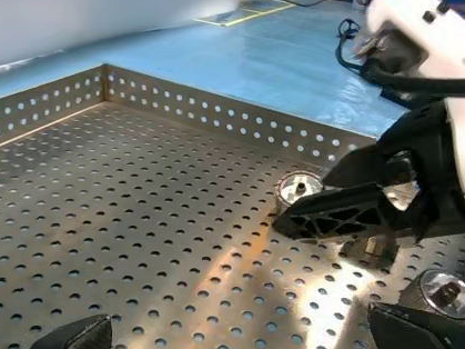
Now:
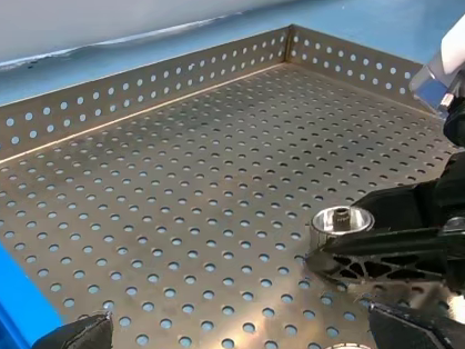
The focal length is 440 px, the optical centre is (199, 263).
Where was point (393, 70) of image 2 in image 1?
[205, 104]
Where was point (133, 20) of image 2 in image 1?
out of view
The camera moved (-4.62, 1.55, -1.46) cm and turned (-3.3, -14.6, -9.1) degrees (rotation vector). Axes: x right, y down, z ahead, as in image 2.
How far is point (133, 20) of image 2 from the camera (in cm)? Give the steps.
Same point in image 1: out of view, so can't triangulate
Depth by eye ~ 51.2 cm
